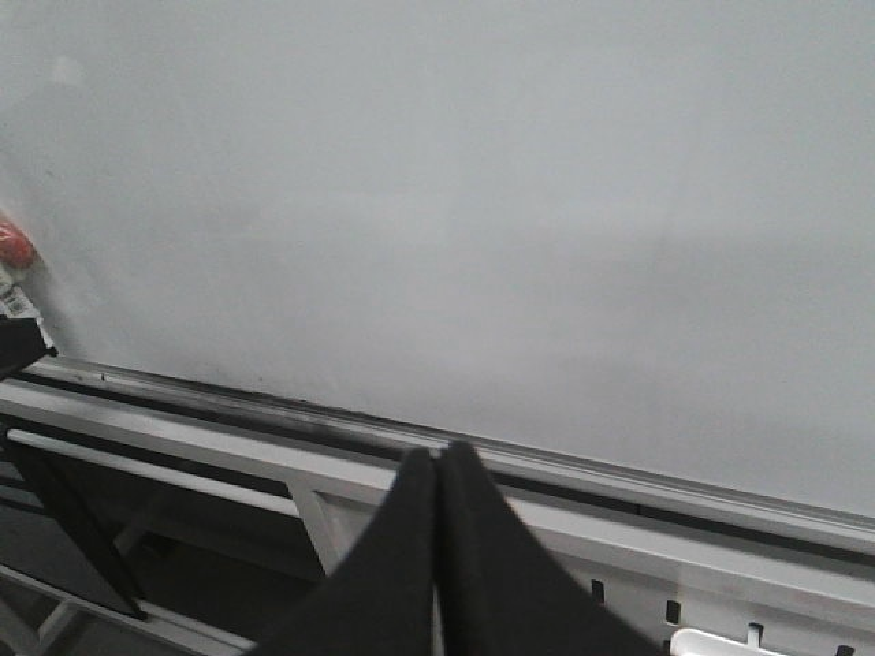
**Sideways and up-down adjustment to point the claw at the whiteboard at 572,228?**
47 mm to the right, 16 mm up

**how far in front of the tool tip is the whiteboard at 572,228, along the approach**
approximately 131 mm

